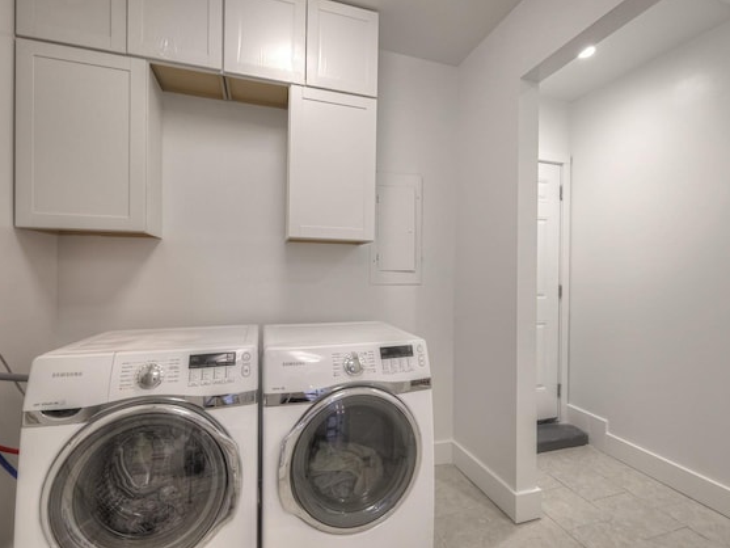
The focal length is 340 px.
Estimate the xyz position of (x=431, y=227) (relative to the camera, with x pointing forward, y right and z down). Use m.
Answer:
(2.31, 0.46, -0.32)

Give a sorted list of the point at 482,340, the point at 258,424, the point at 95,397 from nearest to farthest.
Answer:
the point at 95,397 → the point at 258,424 → the point at 482,340

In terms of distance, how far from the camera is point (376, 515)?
126 cm

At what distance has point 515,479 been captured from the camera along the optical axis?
1714mm

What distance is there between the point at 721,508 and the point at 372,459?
77.1 inches

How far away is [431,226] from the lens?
2.31m

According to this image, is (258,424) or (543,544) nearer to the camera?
(258,424)

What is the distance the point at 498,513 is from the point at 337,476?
106 cm

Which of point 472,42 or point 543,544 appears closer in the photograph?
point 543,544

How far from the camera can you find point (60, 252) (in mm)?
1760

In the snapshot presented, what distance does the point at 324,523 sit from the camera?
1212 millimetres

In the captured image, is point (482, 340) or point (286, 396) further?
point (482, 340)

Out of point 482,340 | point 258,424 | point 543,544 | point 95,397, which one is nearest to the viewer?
point 95,397

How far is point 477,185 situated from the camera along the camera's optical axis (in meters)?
2.10

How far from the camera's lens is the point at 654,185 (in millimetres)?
2122

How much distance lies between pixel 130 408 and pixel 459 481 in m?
1.84

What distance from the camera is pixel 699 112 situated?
1.88 metres

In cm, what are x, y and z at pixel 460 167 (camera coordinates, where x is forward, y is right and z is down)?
(230, 66, -73)

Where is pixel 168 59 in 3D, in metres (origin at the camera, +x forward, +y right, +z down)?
(1.56, -0.85, -0.94)

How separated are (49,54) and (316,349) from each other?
1607mm

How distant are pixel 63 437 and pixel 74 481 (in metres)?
0.15

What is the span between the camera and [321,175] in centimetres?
176

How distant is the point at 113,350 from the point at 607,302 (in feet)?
9.53
